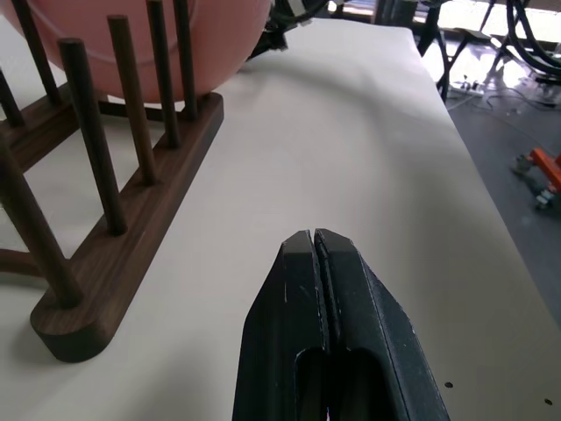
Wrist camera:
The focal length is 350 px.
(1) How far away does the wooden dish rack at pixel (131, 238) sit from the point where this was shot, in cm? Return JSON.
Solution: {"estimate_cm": 14.8}
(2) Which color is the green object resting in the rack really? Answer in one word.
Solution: Pink
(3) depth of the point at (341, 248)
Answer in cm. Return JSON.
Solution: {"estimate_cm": 7.9}
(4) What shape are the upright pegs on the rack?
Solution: They are thin, straight cylindrical rods.
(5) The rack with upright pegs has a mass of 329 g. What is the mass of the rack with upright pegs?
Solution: The rack has a mass of 329 g.
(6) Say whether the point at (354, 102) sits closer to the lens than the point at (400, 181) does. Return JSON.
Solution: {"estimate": false}
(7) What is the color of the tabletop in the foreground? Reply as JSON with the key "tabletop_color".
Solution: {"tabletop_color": "white"}
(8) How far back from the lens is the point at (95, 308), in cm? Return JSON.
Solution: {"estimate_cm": 12.2}
